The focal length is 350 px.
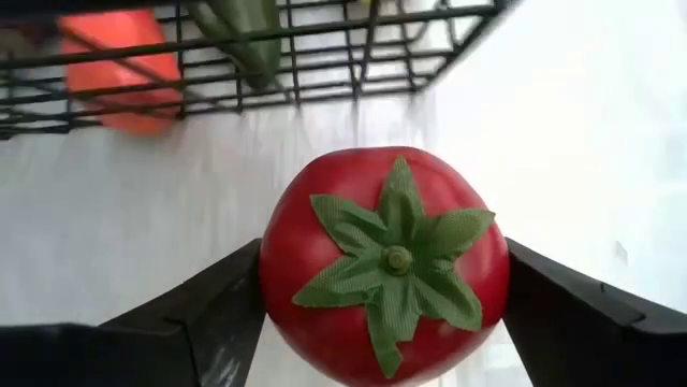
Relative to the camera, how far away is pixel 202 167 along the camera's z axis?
0.566 ft

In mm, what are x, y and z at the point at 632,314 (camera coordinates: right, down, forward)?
(50, 21, 61)

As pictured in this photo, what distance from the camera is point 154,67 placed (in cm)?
14.2

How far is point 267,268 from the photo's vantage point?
8.4 centimetres

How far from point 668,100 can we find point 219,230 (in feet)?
0.784

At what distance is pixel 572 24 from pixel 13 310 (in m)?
0.314

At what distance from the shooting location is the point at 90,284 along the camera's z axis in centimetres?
16.4

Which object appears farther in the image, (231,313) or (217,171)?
(217,171)

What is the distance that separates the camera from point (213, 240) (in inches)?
6.60

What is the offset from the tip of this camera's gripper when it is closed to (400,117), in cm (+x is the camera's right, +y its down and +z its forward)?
(1.7, -5.8, 6.8)

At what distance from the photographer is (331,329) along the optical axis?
7.7cm

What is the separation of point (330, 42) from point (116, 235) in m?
0.144

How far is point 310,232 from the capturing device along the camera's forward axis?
0.081 m

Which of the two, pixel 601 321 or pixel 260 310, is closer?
pixel 601 321

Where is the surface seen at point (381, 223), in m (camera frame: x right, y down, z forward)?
(0.008, 0.006, 0.079)

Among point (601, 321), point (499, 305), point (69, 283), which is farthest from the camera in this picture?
point (69, 283)

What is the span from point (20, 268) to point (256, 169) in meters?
0.120

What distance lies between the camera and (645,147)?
6.98 inches

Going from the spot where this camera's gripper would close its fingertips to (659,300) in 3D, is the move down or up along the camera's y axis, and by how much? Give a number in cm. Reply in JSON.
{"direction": "down", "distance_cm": 3.2}

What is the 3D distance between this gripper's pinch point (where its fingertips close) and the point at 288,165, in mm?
83

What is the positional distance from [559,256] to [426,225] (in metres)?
0.127

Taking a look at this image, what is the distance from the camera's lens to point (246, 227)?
16.9 centimetres

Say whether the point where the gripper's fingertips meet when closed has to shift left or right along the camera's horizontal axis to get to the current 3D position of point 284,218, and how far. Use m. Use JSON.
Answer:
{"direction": "left", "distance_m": 0.026}

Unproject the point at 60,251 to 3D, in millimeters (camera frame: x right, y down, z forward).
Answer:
(-138, 27, 166)

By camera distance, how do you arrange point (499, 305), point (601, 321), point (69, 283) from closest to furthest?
point (601, 321) < point (499, 305) < point (69, 283)

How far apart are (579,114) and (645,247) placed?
0.240 ft

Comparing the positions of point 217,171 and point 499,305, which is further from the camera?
point 217,171
